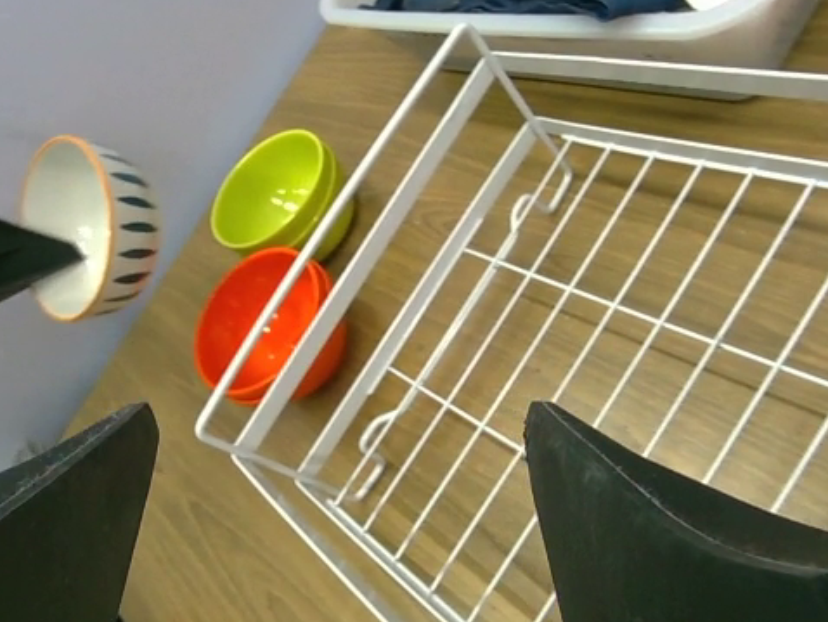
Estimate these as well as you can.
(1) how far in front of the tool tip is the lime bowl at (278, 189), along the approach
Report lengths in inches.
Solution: 14.8 in
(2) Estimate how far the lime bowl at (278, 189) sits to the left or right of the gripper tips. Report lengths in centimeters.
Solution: left 6.4 cm
